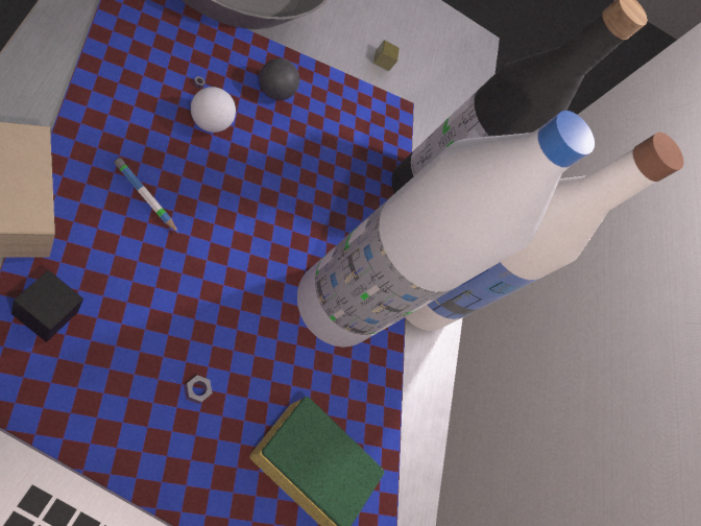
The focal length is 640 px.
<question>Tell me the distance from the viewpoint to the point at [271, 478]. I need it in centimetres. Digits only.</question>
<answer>52.9</answer>
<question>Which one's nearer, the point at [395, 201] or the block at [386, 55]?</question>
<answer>point at [395, 201]</answer>
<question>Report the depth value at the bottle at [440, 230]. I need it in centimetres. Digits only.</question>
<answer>43.1</answer>
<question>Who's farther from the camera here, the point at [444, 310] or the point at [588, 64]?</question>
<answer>point at [444, 310]</answer>
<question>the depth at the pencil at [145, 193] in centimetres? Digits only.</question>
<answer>56.9</answer>
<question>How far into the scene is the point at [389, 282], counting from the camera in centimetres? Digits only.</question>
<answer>49.3</answer>
